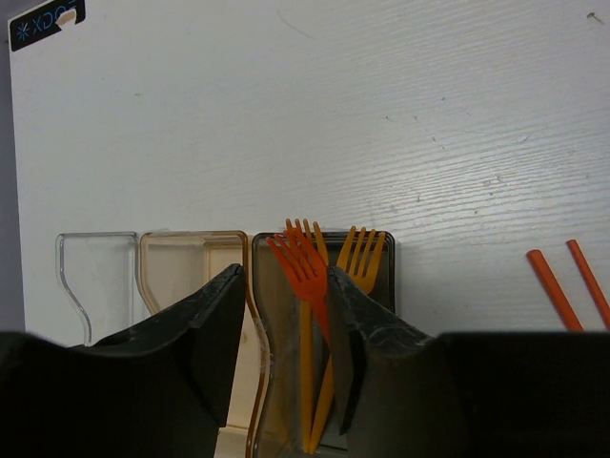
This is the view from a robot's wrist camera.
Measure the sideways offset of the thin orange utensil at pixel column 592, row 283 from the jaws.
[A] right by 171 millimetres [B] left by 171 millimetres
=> A
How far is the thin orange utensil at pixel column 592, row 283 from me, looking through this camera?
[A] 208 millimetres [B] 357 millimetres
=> A
